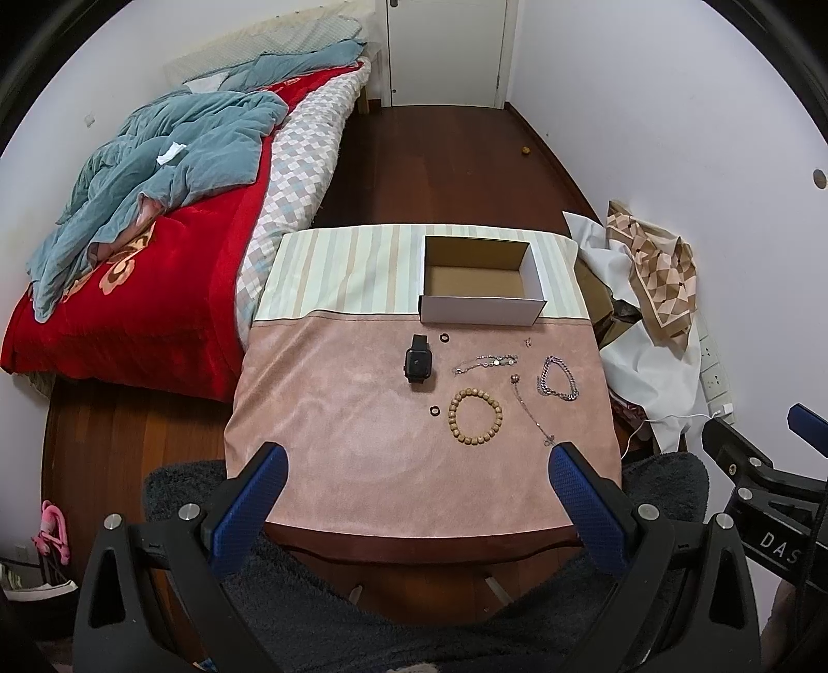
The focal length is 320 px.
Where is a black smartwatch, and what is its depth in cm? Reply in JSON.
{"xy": [416, 357], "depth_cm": 40.9}
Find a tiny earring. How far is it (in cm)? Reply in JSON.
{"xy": [528, 342], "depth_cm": 47.0}
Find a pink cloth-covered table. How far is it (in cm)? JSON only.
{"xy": [337, 440], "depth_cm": 40.4}
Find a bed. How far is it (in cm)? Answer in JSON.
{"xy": [154, 233], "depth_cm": 54.7}
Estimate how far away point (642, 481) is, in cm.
34.4
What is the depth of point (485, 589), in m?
0.65
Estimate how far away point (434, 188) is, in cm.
134.3
